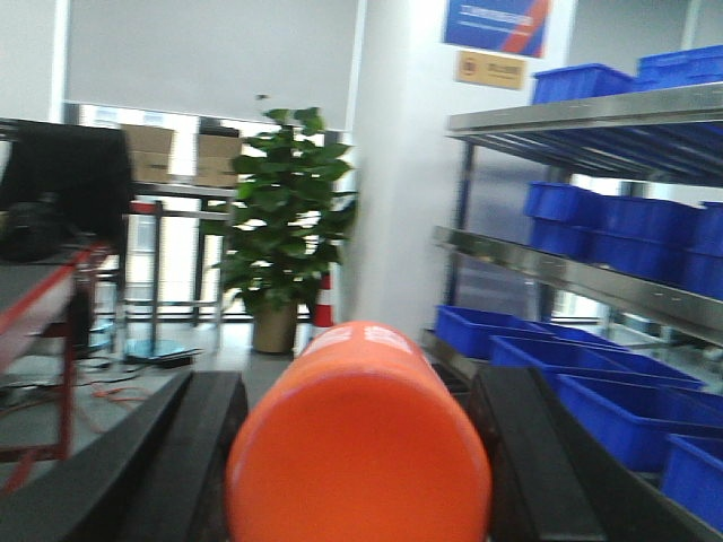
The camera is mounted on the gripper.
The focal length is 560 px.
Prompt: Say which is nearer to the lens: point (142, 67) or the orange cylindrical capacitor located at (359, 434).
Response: the orange cylindrical capacitor located at (359, 434)

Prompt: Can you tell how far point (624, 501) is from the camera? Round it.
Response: roughly 7 cm

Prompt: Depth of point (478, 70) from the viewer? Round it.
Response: roughly 266 cm

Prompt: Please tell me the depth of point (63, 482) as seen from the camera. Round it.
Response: roughly 7 cm

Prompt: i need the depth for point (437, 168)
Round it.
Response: roughly 269 cm

